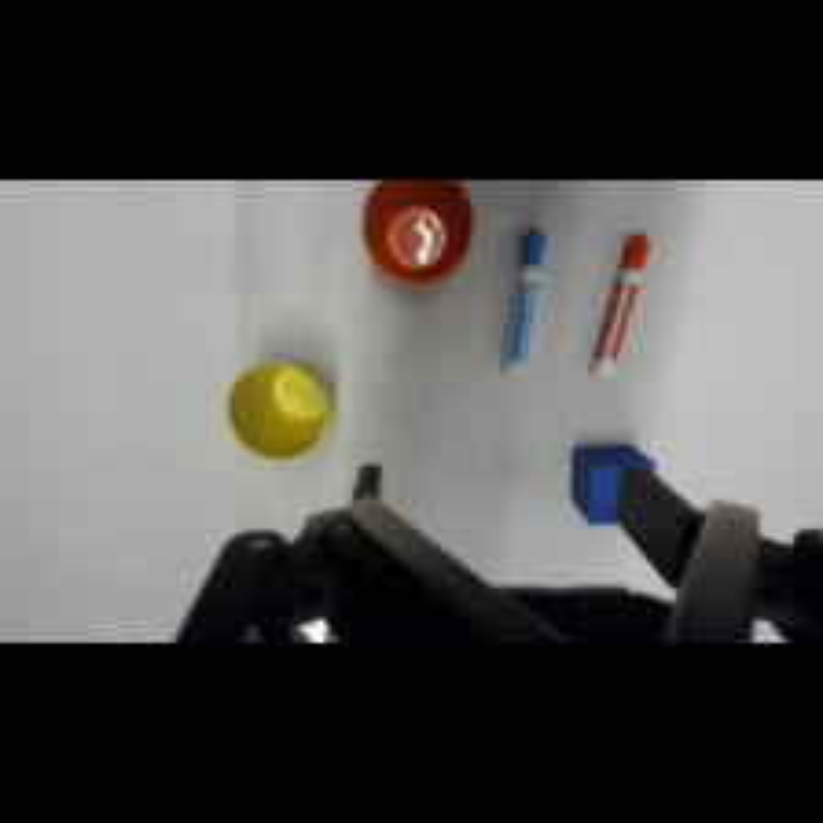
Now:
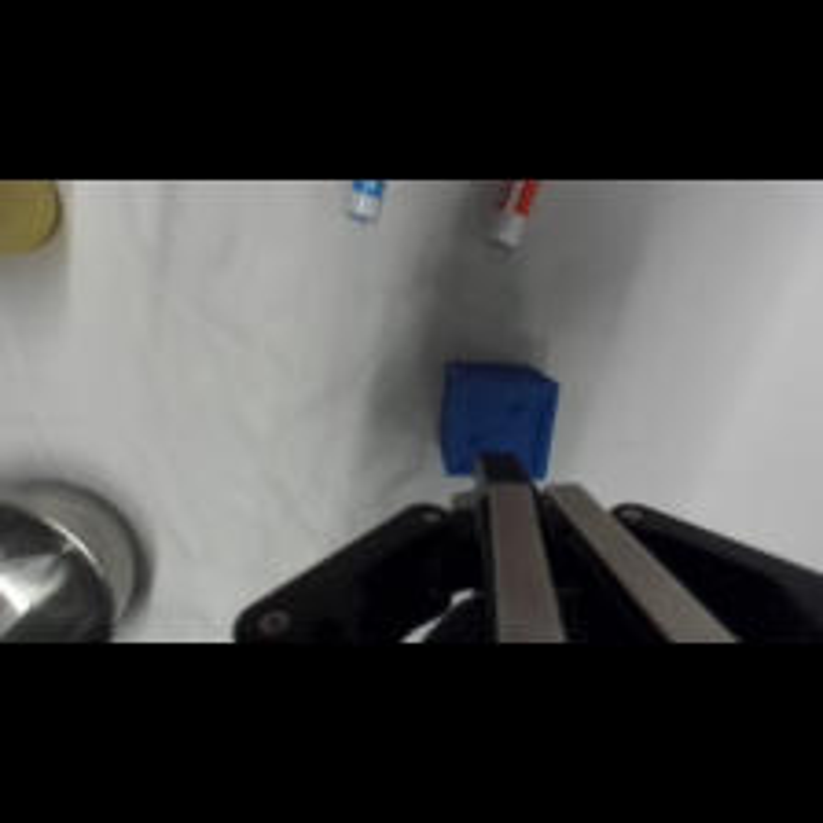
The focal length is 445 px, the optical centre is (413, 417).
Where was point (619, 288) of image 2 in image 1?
[681, 388]
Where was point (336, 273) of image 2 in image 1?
[497, 407]
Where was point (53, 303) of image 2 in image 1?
[327, 448]
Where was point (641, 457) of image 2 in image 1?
[714, 493]
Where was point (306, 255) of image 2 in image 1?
[478, 399]
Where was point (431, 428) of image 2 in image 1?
[566, 492]
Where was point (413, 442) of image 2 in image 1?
[555, 503]
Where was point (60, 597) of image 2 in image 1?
[330, 631]
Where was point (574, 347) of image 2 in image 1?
[657, 429]
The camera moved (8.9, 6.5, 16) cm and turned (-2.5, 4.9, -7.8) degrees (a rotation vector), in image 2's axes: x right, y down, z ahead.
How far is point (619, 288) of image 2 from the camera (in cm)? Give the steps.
Same point in image 1: (681, 388)
Lens distortion: small
Corrected for the turn = (681, 388) rotated by (2.5, -4.9, 7.8) degrees = (635, 403)
Parallax in y = 403 - 288 = 115 px
Pixels from centre = 403 - 417 = -14 px
Depth = (focal length * move down - pixels from centre * move ahead) / parallax = (445 * 6.5 - (-14) * 16) / 115 = (2892.5 - (-224)) / 115 = 3116.5 / 115 = 27.1 cm
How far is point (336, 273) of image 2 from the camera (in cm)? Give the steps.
Same point in image 1: (497, 407)
Lens distortion: small
Corrected for the turn = (497, 407) rotated by (2.5, -4.9, 7.8) degrees = (460, 397)
Parallax in x = 460 - 336 = 124 px
Pixels from centre = 460 - 413 = 47 px
Depth = (focal length * move right - pixels from centre * move ahead) / parallax = (445 * 8.9 - 47 * 16) / 124 = (3960.5 - 752) / 124 = 3208.5 / 124 = 25.9 cm
